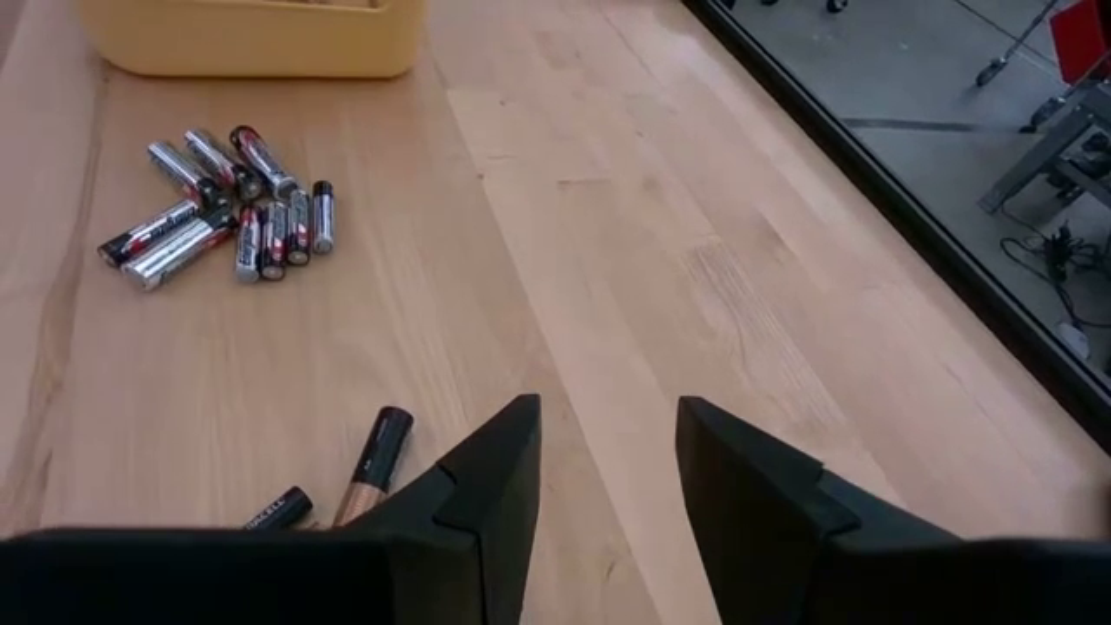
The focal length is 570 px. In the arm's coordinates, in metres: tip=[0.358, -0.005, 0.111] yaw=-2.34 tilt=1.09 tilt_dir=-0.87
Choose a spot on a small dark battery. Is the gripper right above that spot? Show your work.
Small dark battery: pixel (275, 214)
Where the gripper would land: (527, 591)
Gap right in the image: about -0.128 m
Gap up in the image: about 0.153 m
Image right, in the arm's axes = (cos(yaw), sin(yaw)) = (cos(-2.34), sin(-2.34)) = (-0.696, -0.718)
Image up, in the arm's axes = (-sin(yaw), cos(yaw)) = (0.718, -0.696)
Move = gap right * image right + gap up * image up = -0.128 * (-0.696, -0.718) + 0.153 * (0.718, -0.696) = (0.199, -0.015) m
Goal = tip + move = (0.358, -0.005) + (0.199, -0.015) = (0.557, -0.020) m
Distance to move = sqrt(0.199^2 + (-0.015)^2) = 0.200 m
Lined up (within 0.02 m)? 0.200 >= 0.02, so no
